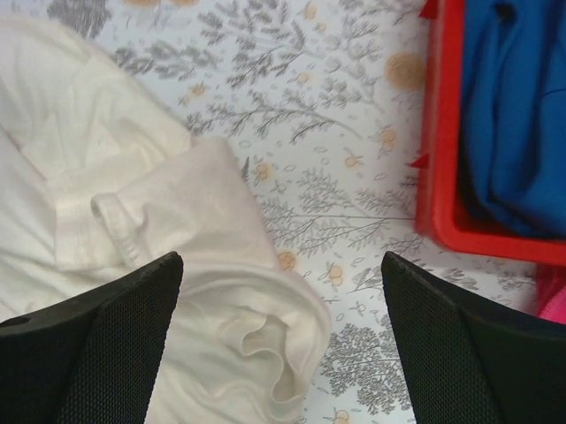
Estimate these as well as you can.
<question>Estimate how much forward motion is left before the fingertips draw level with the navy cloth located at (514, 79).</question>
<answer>15.3 centimeters from the fingertips.</answer>
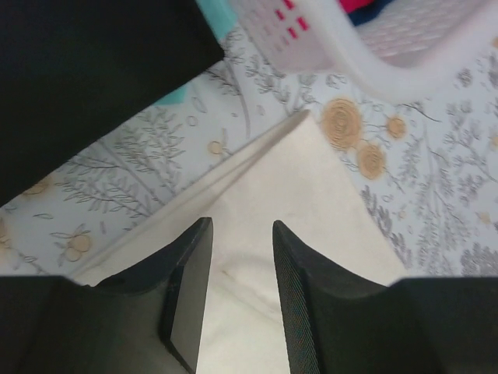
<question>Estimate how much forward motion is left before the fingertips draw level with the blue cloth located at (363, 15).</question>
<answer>13.7 centimeters from the fingertips.</answer>
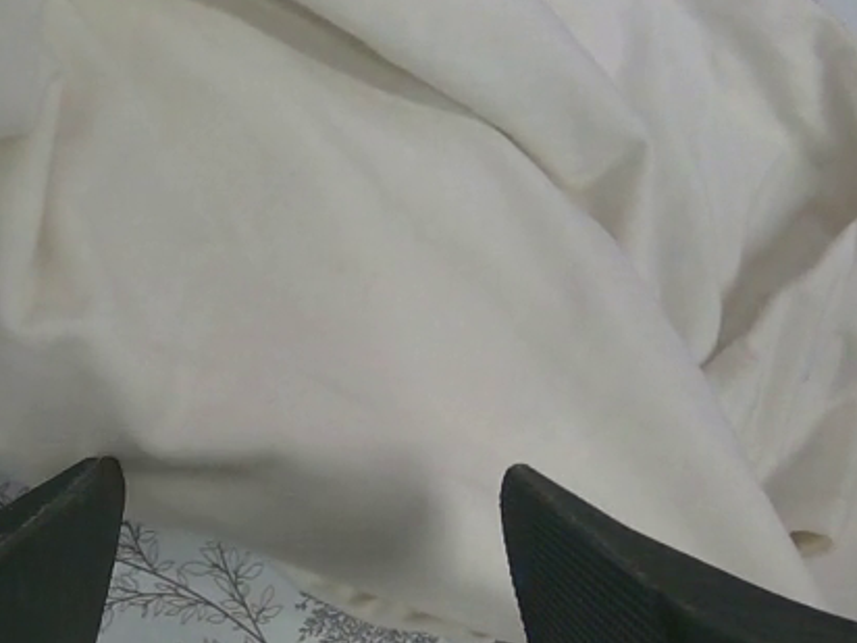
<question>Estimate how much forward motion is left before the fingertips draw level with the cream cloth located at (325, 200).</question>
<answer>6.5 centimeters from the fingertips.</answer>
